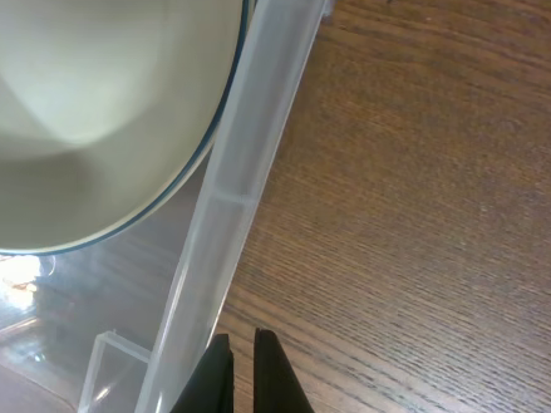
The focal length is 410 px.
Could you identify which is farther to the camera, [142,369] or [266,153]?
[142,369]

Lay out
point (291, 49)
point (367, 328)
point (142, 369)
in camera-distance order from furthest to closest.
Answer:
point (142, 369) → point (367, 328) → point (291, 49)

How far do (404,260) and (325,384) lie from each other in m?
0.081

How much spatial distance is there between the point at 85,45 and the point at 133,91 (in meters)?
0.035

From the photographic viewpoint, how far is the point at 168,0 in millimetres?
183

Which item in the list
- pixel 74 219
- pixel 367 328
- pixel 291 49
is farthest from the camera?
pixel 367 328

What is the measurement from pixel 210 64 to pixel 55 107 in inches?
3.50

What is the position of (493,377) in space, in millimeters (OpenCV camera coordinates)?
(104, 82, 206)

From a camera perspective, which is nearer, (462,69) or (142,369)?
(462,69)

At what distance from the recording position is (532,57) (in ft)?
0.598

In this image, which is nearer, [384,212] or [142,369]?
[384,212]

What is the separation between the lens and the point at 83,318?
0.809 feet

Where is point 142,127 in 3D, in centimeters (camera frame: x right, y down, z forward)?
(-6.4, -3.8, 18.9)

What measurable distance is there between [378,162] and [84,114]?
0.484ft

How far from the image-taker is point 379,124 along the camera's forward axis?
19.7cm

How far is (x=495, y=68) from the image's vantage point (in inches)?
7.29

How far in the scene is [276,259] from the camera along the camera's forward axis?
0.217m

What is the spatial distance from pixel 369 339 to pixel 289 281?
0.050 meters

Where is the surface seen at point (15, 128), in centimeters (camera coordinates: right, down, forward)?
(-13.7, -4.1, 20.1)

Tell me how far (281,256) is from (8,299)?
7.49 inches

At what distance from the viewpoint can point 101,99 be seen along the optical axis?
0.195 m

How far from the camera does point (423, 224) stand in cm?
20.1

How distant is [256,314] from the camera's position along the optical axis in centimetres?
22.4
